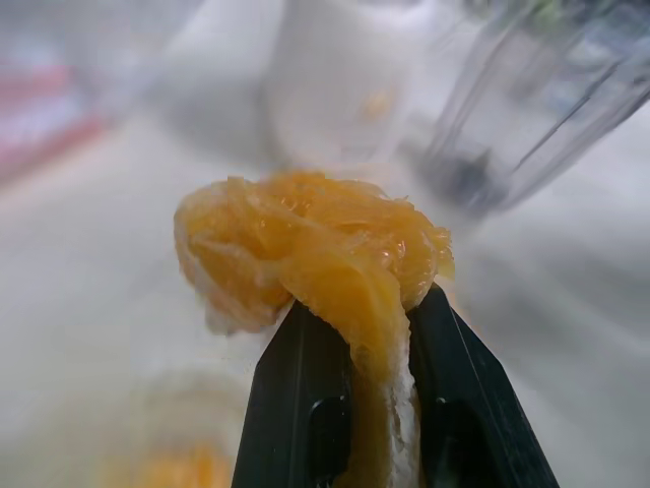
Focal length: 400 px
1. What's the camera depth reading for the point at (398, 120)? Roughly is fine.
34 centimeters
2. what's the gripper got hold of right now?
it's holding a piece of peeled, pulpy citrus fruit.
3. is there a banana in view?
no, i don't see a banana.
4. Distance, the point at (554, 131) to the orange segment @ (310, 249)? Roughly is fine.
26 centimeters
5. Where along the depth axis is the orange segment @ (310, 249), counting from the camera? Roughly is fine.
7 centimeters
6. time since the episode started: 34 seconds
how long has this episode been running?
it's been running for 34 seconds.
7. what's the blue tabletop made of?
the surface is white, not blue
